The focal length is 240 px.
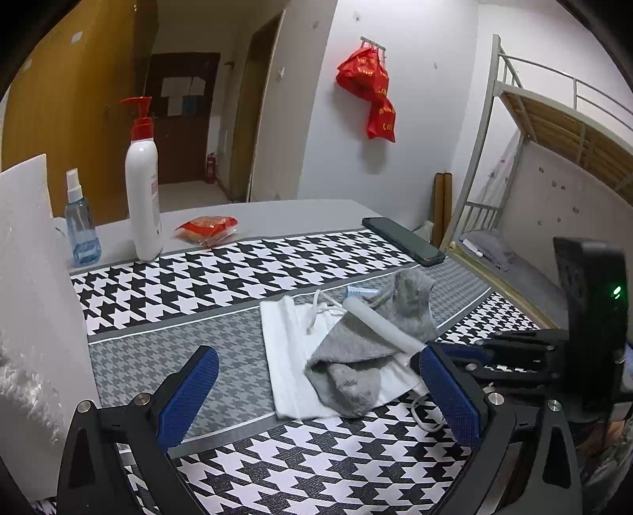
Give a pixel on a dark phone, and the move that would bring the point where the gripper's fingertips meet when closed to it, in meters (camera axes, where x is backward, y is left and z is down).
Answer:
(403,246), offset (-0.262, -0.144, -0.085)

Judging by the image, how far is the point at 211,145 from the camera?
9.832 ft

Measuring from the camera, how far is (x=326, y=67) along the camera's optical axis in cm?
94.1

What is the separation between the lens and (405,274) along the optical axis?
0.21 metres

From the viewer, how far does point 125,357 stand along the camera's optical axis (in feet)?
0.47

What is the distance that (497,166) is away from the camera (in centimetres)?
156.7

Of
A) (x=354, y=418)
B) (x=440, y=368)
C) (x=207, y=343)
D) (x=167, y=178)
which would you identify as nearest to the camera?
(x=440, y=368)

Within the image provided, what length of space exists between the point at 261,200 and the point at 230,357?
5.906ft

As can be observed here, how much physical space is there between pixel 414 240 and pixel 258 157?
1714 millimetres

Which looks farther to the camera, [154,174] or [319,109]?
[319,109]

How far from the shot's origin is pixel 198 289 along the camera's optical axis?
23.1 cm

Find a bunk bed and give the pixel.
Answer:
(567,133)

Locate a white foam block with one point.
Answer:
(31, 297)

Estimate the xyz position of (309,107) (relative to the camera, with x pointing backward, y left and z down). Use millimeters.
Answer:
(-1093, 50, -913)

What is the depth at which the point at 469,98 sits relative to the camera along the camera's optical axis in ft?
5.03

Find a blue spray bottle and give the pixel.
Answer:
(80,234)

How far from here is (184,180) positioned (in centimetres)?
307.8

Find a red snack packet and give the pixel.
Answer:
(208,229)

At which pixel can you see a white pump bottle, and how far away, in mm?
[143, 197], 208 mm

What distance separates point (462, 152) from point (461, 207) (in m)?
1.18

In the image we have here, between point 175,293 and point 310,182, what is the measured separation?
125.3cm

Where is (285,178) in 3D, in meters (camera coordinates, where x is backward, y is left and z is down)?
(-1.442, 0.210, -0.615)

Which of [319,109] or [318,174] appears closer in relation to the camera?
[319,109]
